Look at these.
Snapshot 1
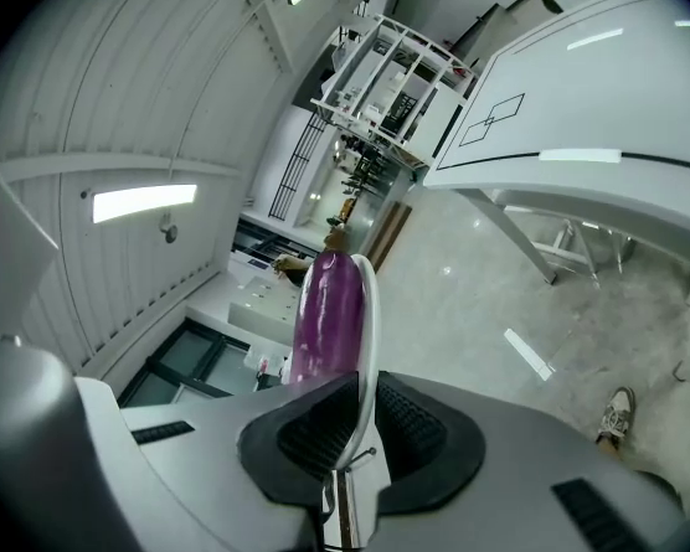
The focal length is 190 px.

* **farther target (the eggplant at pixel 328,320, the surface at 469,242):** The surface at 469,242.
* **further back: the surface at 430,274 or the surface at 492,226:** The surface at 430,274.
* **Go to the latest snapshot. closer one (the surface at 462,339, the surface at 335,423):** The surface at 335,423.
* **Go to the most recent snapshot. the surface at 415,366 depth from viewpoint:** 131.1 centimetres.
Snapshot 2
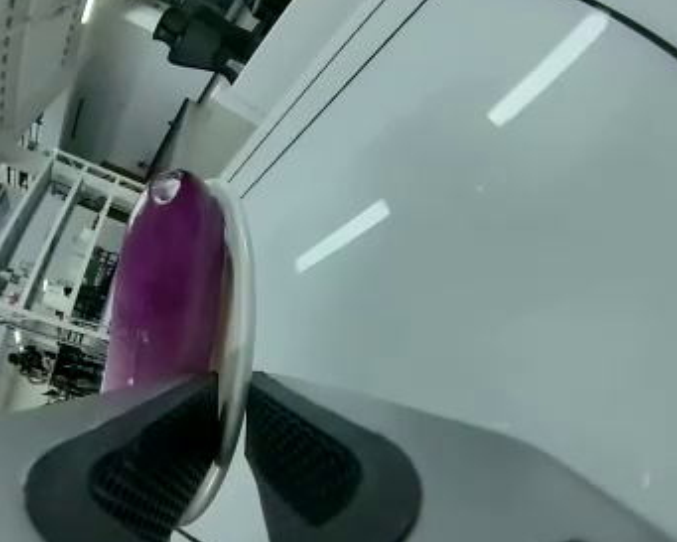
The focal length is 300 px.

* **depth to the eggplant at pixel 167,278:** 10.2 centimetres.
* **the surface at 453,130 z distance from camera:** 20.1 centimetres.
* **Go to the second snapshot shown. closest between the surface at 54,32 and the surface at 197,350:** The surface at 197,350.
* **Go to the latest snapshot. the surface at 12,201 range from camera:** 181.6 centimetres.
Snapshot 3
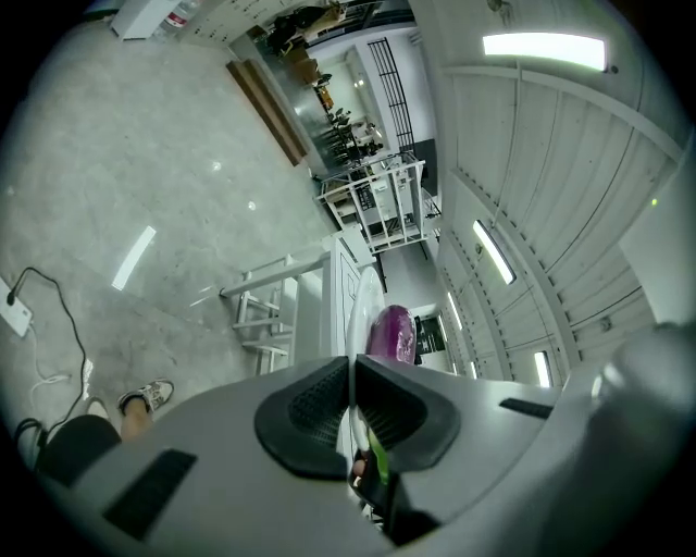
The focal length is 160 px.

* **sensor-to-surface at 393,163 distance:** 257.1 centimetres.
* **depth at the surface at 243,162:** 123.8 centimetres.
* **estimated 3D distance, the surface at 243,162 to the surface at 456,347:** 606.4 centimetres.
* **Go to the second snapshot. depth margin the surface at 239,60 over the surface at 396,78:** 126.9 centimetres.
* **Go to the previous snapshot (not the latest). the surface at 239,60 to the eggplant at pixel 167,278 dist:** 199.2 centimetres.
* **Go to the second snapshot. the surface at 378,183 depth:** 24.0 centimetres.
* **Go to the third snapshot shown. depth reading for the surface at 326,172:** 293.3 centimetres.
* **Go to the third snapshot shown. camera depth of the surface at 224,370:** 74.6 centimetres.
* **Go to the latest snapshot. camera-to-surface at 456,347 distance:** 415.9 centimetres.
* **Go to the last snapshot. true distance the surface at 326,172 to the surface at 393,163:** 128.6 centimetres.
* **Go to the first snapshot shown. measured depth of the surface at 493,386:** 67.6 centimetres.
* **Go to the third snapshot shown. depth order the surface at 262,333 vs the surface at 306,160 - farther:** The surface at 306,160.
